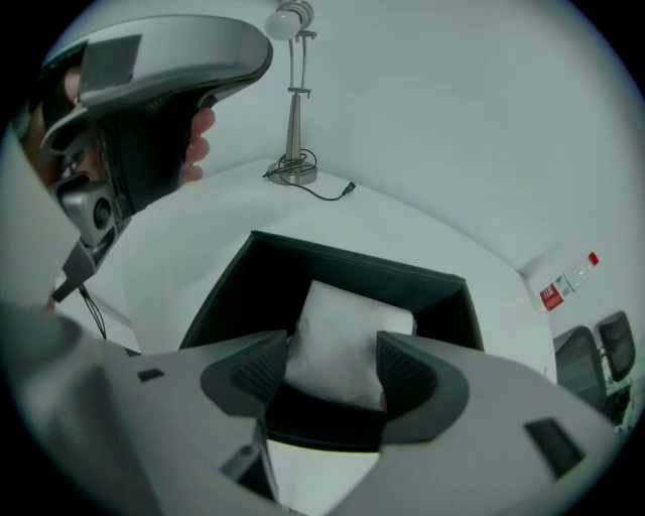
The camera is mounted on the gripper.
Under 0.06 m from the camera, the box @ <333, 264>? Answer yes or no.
no
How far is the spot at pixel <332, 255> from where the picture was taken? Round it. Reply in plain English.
About 0.11 m.
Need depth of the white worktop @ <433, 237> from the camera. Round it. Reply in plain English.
Roughly 0.32 m from the viewpoint.
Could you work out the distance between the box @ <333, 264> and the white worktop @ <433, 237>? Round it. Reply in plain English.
I get 0.33 m.
